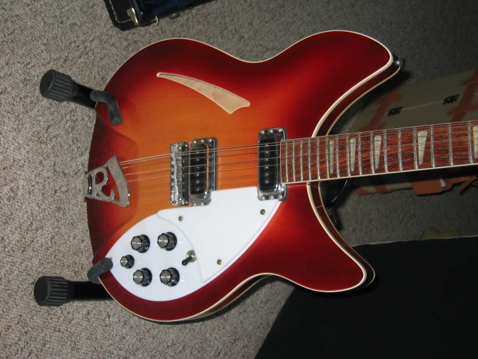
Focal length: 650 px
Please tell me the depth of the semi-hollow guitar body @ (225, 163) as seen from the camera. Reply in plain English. The depth of the semi-hollow guitar body @ (225, 163) is 0.879 metres.
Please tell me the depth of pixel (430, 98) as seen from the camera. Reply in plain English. The depth of pixel (430, 98) is 1.131 metres.
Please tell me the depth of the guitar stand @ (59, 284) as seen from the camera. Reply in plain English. The depth of the guitar stand @ (59, 284) is 0.922 metres.
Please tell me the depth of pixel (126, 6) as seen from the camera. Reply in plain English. The depth of pixel (126, 6) is 1.045 metres.
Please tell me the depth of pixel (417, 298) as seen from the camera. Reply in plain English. The depth of pixel (417, 298) is 0.964 metres.
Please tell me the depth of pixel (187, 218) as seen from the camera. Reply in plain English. The depth of pixel (187, 218) is 0.886 metres.
